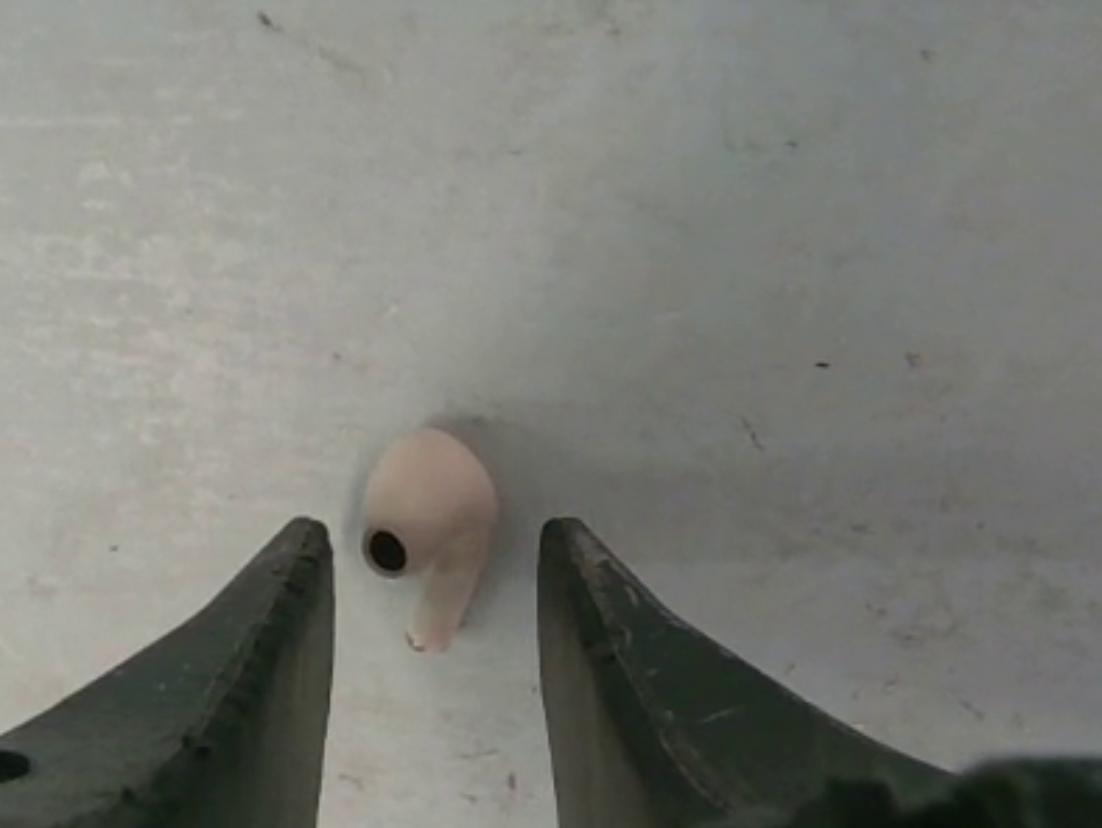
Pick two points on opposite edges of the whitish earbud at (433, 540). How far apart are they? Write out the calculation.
Real span ≈ 1.6 cm
Opposite edges: (365, 523), (484, 553)
Span in the image = √((484 - 365)² + (553 - 523)²) = 123 px
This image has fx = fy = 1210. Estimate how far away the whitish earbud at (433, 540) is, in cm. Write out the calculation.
Depth = focal length · real span / span in the image = 1210 · 1.6 / 123 = 15.7 cm
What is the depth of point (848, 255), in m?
0.133
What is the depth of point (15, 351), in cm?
15.7
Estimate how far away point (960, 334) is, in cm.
13.4
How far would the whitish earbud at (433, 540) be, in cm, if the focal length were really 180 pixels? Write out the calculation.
Depth = focal length · real span / span in the image = 180 · 1.6 / 123 = 2.3 cm
